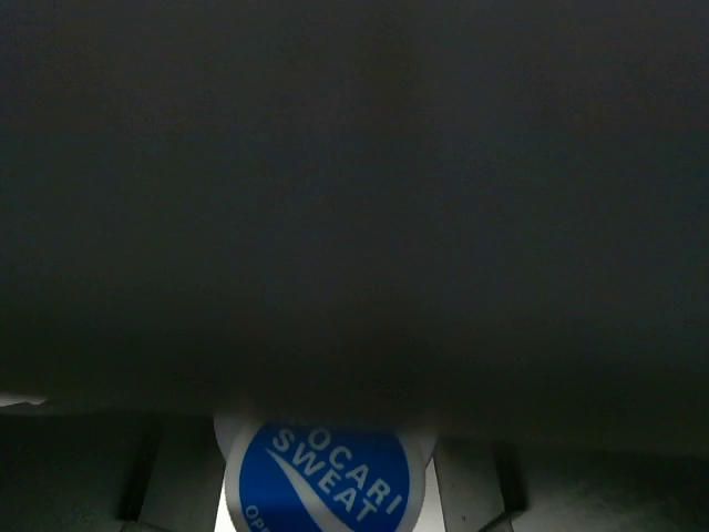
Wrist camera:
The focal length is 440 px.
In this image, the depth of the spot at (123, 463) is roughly 5 cm.
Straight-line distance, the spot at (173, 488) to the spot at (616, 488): 6 cm.
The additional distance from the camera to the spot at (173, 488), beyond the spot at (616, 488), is 3 cm.
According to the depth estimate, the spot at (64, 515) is 4 cm from the camera.
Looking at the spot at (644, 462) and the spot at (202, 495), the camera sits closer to the spot at (644, 462).
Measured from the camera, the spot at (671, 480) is 3 cm away.
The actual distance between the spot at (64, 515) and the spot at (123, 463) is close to 1 cm.
